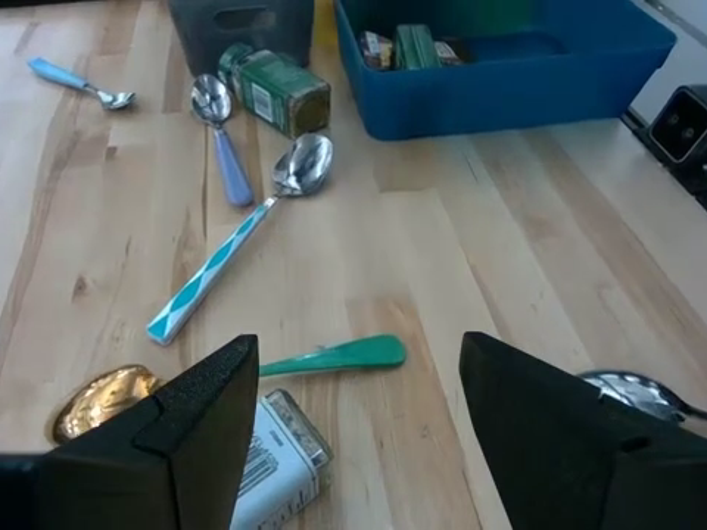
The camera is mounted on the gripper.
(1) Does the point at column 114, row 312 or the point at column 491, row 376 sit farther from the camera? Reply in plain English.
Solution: Looks like the point at column 114, row 312.
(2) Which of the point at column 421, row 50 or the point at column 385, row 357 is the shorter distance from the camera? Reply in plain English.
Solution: The point at column 385, row 357, I think.
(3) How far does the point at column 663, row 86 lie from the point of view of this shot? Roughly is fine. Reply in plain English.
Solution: Depth: 18 inches.
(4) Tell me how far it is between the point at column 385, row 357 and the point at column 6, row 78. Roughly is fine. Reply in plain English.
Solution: They're about 19 inches apart.
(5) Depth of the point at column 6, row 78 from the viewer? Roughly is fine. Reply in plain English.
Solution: The camera is 18 inches from the point at column 6, row 78.
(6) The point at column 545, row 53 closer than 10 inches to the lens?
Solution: no
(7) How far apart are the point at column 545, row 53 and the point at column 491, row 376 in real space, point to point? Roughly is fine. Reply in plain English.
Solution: Close to 20 inches.
